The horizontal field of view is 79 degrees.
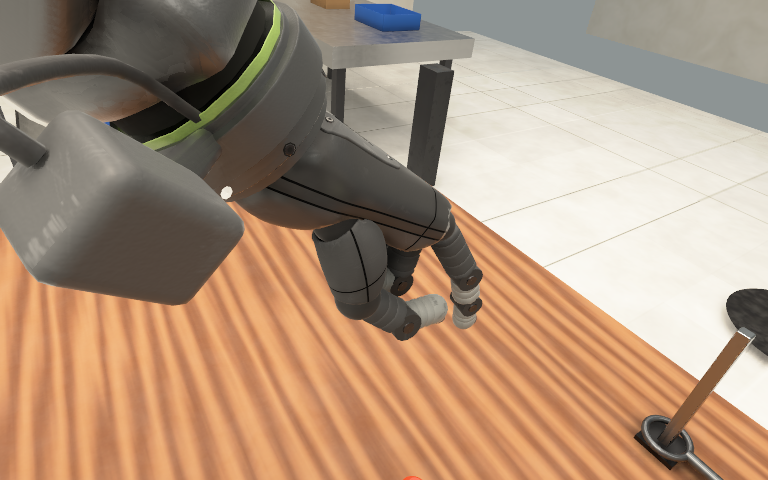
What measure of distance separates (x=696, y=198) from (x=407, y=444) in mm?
3254

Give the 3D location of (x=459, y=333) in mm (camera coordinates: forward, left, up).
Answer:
(814, -131, -162)

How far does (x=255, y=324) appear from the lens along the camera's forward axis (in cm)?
78.8

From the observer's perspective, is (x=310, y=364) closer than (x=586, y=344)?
Yes

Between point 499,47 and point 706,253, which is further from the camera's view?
point 499,47

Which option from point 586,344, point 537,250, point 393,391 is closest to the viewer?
point 393,391

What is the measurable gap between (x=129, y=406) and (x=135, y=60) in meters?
0.676

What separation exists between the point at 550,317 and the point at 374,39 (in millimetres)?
2359

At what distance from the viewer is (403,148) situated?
3339 mm

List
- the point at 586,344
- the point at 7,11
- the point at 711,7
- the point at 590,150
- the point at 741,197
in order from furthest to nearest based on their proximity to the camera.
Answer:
the point at 711,7, the point at 590,150, the point at 741,197, the point at 586,344, the point at 7,11

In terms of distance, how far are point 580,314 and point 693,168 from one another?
3.353 meters

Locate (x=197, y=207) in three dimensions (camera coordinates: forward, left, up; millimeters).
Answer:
(64, 25, 4)

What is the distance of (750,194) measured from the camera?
323.6 centimetres

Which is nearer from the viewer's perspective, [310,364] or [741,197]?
[310,364]

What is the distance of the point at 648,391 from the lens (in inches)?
29.41

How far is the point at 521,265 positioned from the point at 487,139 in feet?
9.193

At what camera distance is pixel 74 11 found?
0.276 feet

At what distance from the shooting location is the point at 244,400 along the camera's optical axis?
66.7 centimetres

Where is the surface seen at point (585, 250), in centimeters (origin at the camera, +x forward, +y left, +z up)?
(247.7, -106.5, -5.6)

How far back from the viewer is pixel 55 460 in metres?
0.575

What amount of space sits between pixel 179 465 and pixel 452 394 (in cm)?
38.2

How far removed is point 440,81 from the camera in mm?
2506

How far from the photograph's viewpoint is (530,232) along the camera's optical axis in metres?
2.574
